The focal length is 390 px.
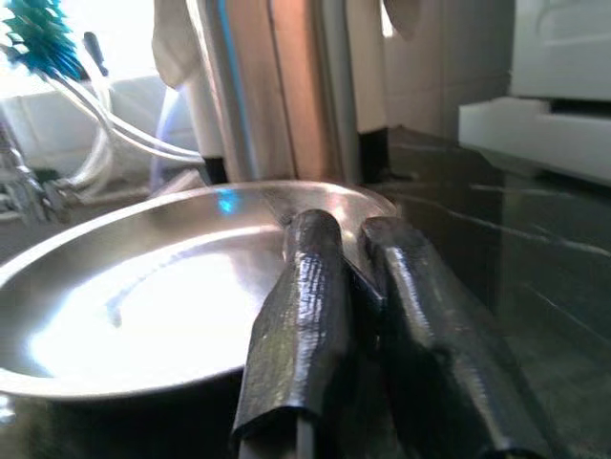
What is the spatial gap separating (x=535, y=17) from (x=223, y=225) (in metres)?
0.34

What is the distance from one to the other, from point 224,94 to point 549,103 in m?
0.30

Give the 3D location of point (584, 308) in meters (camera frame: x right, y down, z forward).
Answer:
(0.113, 0.033, 0.156)

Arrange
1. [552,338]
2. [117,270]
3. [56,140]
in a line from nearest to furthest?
[552,338], [117,270], [56,140]

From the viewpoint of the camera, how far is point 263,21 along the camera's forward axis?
0.858ft

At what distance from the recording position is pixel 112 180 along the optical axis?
481 mm

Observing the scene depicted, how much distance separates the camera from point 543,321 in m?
0.15

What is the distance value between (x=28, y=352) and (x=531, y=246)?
255 millimetres

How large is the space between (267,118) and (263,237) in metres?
0.09

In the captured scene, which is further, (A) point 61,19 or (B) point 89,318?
(A) point 61,19

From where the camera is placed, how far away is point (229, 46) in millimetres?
267

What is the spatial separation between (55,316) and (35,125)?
1.266 ft

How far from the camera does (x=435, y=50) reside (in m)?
0.55

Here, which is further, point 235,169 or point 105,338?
point 235,169

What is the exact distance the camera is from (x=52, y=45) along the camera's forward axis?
12.84 inches

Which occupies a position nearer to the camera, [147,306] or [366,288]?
[366,288]

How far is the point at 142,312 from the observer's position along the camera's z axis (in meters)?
0.20

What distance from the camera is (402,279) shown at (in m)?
0.07

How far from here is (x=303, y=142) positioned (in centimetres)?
29.4

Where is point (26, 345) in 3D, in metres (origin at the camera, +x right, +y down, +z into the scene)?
(-0.123, 0.051, 0.164)

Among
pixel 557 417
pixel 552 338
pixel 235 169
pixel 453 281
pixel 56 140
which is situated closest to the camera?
pixel 453 281

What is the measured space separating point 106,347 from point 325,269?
0.505 ft

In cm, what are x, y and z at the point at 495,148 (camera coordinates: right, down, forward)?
(21.0, -8.8, 42.8)
